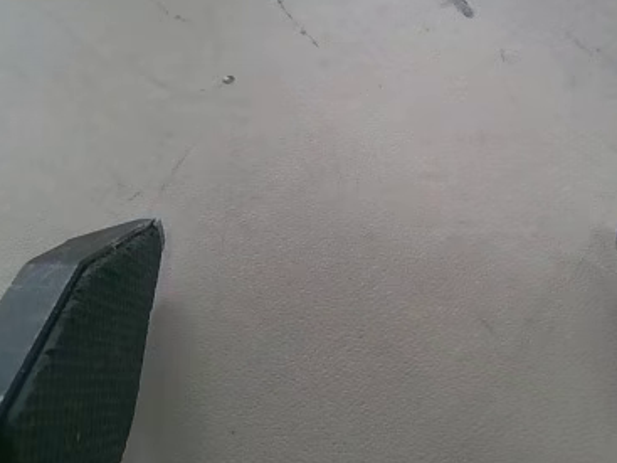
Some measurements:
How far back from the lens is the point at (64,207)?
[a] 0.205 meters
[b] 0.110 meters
b
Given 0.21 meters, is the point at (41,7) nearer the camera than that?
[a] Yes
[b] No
a
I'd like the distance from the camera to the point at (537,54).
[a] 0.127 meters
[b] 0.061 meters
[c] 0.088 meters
a
